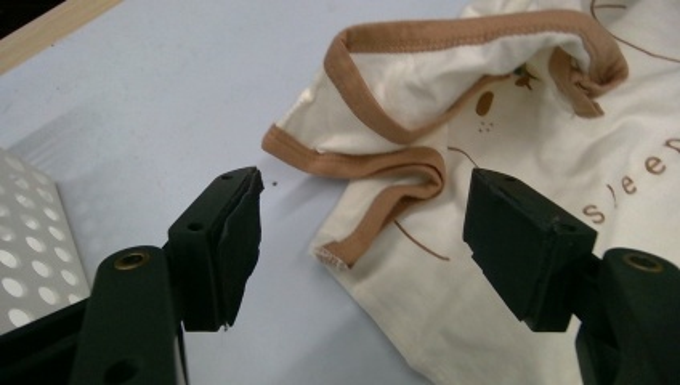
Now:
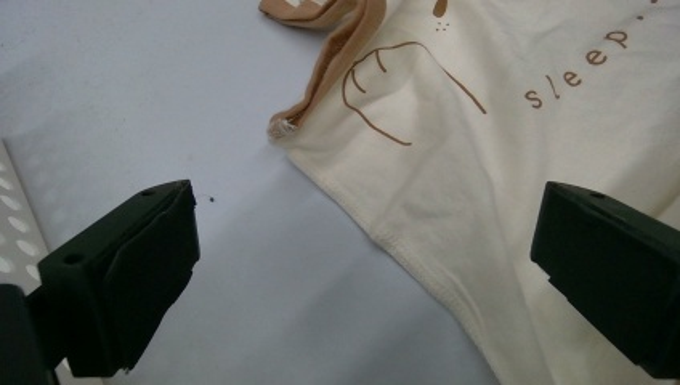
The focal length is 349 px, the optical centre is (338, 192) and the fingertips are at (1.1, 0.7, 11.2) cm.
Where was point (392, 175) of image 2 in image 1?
[428, 292]
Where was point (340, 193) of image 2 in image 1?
[375, 308]
